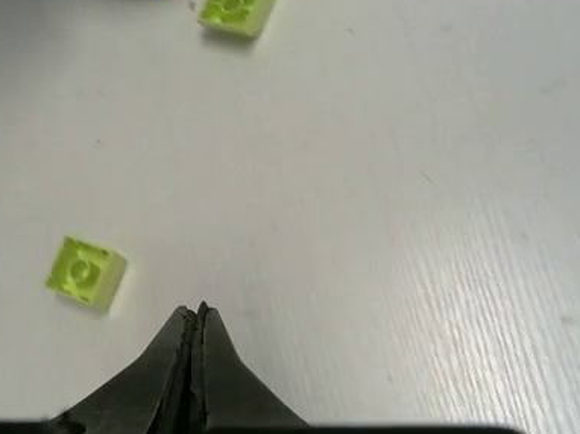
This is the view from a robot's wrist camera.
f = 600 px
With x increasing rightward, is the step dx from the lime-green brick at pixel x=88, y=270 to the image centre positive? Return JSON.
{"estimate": "yes"}
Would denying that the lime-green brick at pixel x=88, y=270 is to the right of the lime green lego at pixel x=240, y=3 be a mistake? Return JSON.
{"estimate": "no"}
